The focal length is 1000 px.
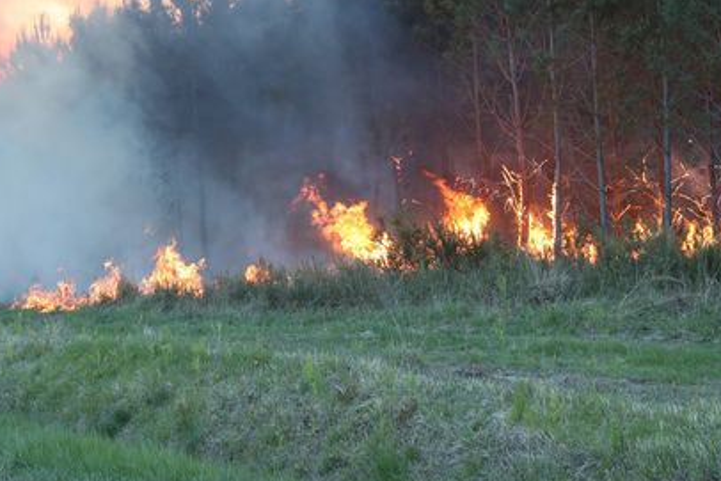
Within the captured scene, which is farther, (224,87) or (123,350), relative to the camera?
(224,87)

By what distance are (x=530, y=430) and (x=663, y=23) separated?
1690cm

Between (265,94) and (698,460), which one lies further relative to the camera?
(265,94)

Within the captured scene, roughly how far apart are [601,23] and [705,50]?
5500 mm

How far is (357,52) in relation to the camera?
114 feet

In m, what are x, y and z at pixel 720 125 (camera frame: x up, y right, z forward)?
(2.67, 8.33, 22.94)

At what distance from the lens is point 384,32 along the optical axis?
113ft

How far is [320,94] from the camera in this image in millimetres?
35774

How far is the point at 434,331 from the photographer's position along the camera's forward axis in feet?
43.9

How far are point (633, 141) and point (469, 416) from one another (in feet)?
69.6

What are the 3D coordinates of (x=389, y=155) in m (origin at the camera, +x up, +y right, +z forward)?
(2.95, 1.02, 34.64)

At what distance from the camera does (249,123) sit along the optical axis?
36522mm

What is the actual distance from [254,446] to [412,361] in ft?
9.35

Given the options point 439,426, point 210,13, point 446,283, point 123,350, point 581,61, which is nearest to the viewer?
point 439,426

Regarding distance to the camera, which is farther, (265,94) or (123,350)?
(265,94)

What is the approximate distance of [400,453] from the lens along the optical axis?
7.16 meters

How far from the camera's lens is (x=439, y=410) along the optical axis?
7531 mm

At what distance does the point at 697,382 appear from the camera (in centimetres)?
888

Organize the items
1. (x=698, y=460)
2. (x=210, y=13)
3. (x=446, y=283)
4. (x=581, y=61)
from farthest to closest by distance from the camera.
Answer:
(x=210, y=13) → (x=581, y=61) → (x=446, y=283) → (x=698, y=460)

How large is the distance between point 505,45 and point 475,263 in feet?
34.5

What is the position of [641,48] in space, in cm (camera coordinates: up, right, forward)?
(456, 670, 2361)

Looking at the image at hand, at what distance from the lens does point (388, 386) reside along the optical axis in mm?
8224

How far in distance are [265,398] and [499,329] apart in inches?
187
